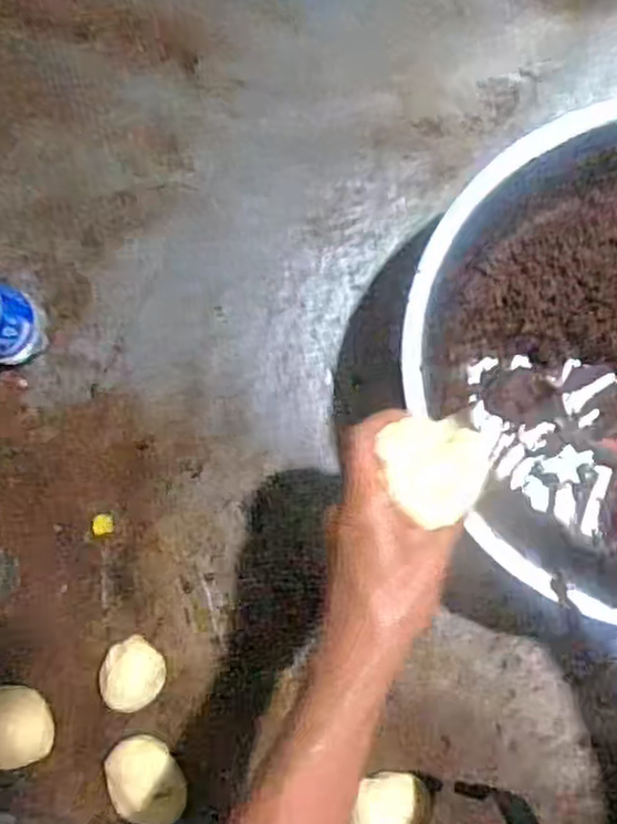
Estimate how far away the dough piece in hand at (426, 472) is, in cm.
46.6
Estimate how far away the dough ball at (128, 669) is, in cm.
62.4
